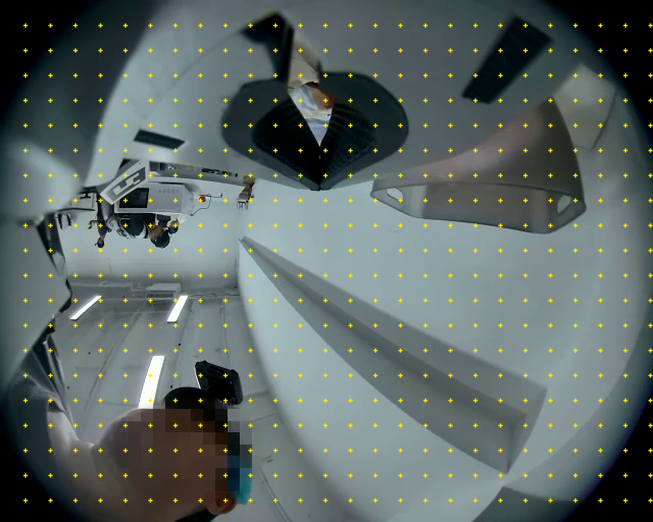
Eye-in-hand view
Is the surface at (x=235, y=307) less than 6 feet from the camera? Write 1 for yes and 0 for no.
0
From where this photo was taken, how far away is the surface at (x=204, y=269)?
Around 12.5 feet.
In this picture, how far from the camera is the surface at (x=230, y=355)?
Around 6.6 feet.
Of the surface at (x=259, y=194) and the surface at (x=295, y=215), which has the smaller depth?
The surface at (x=295, y=215).
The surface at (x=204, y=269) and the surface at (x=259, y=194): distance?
Around 10.0 feet.
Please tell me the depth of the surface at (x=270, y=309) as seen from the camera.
Around 3.8 feet.
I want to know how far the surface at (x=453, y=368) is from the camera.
Around 1.0 feet.
